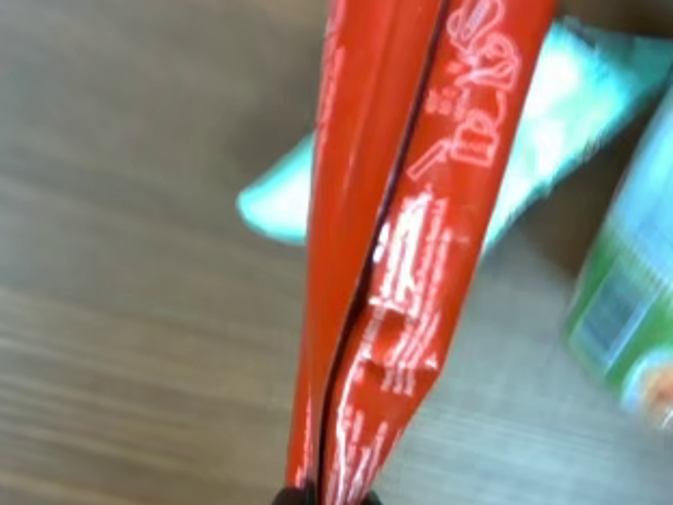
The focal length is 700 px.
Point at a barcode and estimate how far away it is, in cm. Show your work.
Location: (622, 301)
Edge pixels: (590, 304), (633, 332)
Size in the image = √((633 − 590)² + (332 − 304)²) = 51 px
True size ≈ 1.7 cm
Distance = focal length × true size ÷ size in the image = 700 × 1.7 ÷ 51 = 23.3 cm
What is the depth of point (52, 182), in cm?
25.4
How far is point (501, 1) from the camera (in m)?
0.08
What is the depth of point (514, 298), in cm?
28.4
